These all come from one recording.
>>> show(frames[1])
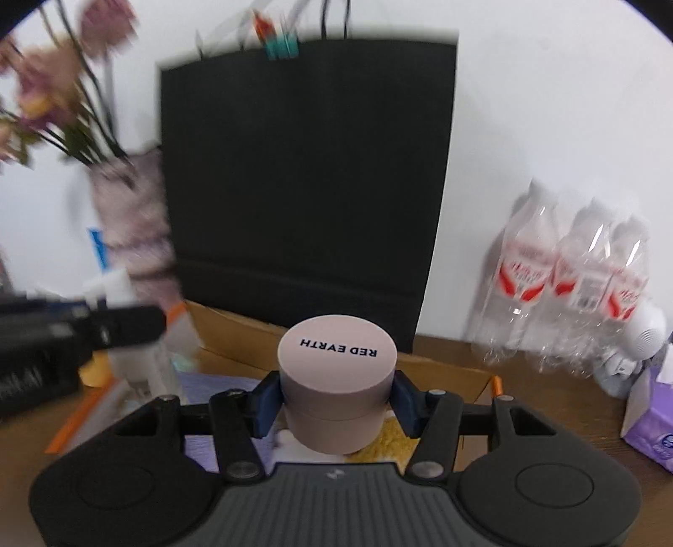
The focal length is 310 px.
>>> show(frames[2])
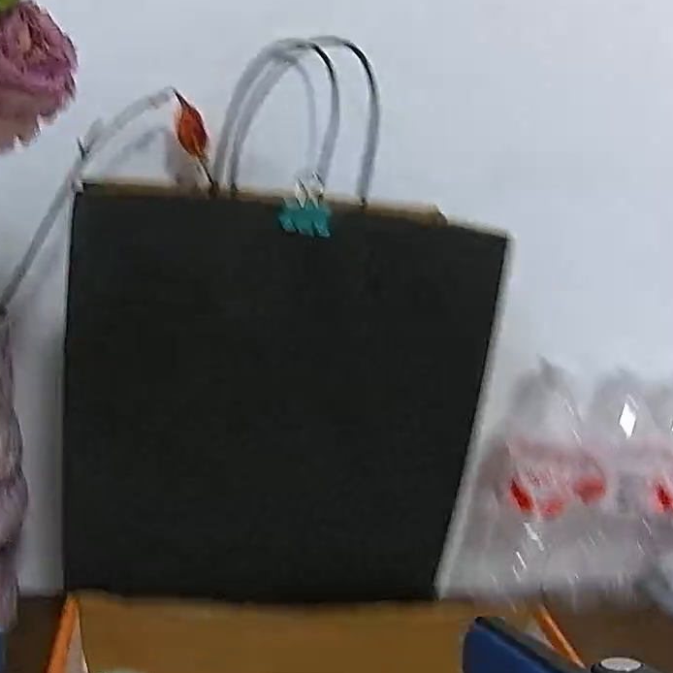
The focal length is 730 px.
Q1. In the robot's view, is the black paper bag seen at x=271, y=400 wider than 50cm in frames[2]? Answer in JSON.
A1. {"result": false}

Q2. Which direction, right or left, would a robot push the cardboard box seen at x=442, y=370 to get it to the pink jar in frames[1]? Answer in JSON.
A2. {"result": "left"}

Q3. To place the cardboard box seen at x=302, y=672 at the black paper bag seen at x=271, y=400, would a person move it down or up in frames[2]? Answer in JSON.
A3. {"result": "up"}

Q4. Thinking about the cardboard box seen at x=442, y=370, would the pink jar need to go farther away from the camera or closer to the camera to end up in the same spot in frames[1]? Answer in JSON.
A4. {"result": "farther"}

